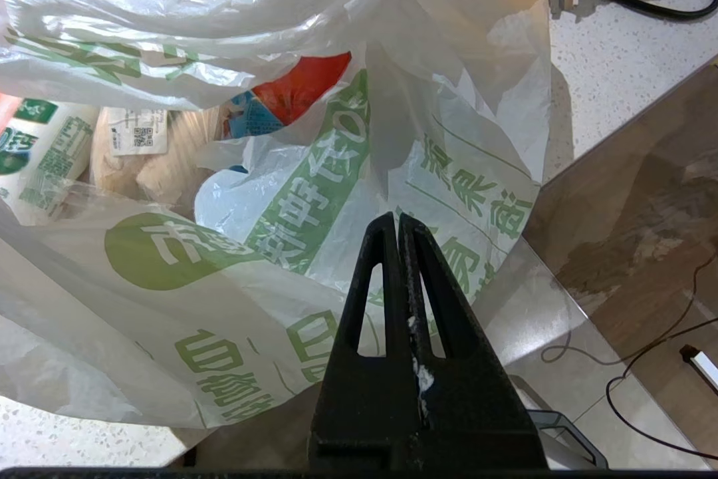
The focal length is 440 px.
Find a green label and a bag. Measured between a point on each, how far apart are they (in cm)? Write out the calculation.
Green label: pixel (164, 251), depth ≈ 15.9 cm
Bag: pixel (126, 315), depth ≈ 16.5 cm
Difference across the image ≈ 3.0 cm
Depth difference = 16.5 − 15.9 = 0.6 cm
Straight-line distance = √(difference across the image² + depth difference²) = √(3.0² + 0.6²) = 3.1 cm
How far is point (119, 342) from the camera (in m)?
0.174
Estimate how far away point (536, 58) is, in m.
0.251
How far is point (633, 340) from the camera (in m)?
1.113
